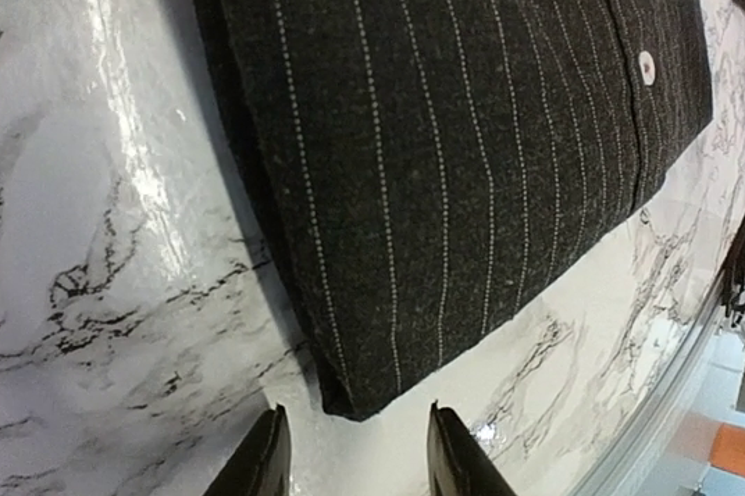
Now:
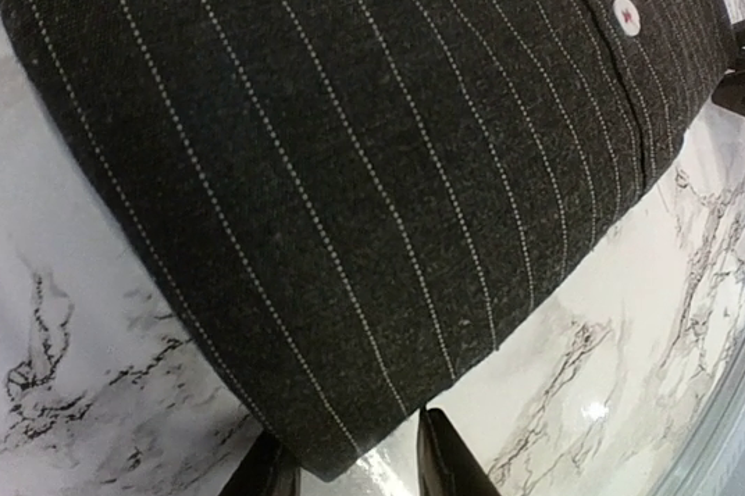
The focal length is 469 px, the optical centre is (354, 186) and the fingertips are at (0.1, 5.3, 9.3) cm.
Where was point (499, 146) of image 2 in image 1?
[558, 145]
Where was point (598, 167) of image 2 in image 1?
[611, 182]
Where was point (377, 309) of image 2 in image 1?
[457, 255]
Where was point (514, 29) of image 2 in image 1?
[574, 56]
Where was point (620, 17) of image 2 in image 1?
[642, 67]
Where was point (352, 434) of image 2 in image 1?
[400, 371]
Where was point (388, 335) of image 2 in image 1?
[456, 281]
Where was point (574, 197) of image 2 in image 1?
[594, 201]
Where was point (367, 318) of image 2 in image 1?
[448, 262]
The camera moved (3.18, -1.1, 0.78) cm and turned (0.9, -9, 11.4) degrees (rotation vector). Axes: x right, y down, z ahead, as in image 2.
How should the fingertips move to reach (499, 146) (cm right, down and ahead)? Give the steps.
In image 1: (558, 145)
Lens distortion: too large to triangulate
Estimated depth ≈ 8.3 cm
Right of the camera = (x − centre x) × depth / focal length = (499 − 354) × 8.3 / 469 = 2.6 cm
Down from the camera = (y − centre y) × depth / focal length = (146 − 186) × 8.3 / 469 = -0.7 cm
Offset = (right, down, depth) − fingertips = (2.6, -0.7, 8.3) − (0.1, 5.3, 9.3) = (2.5, -6.0, -1.0) cm
Between the fingers? no
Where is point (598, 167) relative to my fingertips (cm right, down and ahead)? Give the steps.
In image 1: (611, 182)
Lens distortion: too large to triangulate
Estimated depth ≈ 9.6 cm
Right of the camera ≈ 5.5 cm
Down from the camera ≈ -0.4 cm
Offset = (right, down, depth) − fingertips = (5.5, -0.4, 9.6) − (0.1, 5.3, 9.3) = (5.4, -5.7, 0.3) cm
Between the fingers? no
